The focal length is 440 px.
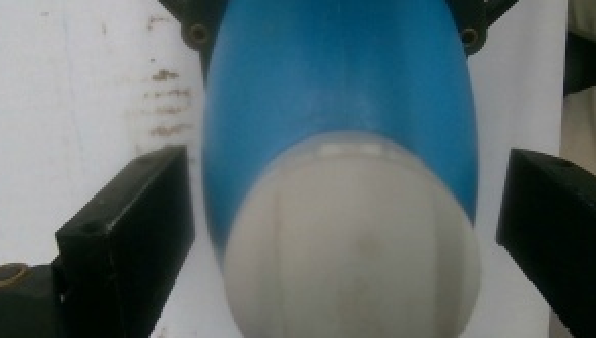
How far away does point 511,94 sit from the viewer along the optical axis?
0.257 metres

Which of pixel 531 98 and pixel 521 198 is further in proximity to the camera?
pixel 531 98

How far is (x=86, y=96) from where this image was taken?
28.1 centimetres

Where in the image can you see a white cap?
(350,259)

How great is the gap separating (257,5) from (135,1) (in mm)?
209

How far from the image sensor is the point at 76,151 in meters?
0.289

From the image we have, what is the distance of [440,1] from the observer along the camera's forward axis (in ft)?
0.295

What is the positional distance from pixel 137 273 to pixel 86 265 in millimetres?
11

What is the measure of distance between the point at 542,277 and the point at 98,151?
269 millimetres

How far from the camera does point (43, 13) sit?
27.3 centimetres

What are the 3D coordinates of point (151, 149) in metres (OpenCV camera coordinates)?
(-0.094, -0.012, 0.284)

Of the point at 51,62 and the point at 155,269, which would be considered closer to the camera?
the point at 155,269

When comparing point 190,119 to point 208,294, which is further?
point 208,294

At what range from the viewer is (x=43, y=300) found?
63 millimetres

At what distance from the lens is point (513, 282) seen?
28.0 cm

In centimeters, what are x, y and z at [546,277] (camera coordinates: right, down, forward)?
(5.0, 2.2, 8.9)

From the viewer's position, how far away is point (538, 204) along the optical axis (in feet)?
0.297
